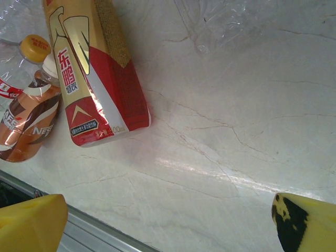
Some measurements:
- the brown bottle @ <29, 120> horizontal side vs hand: left
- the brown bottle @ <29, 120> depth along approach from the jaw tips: 17 cm
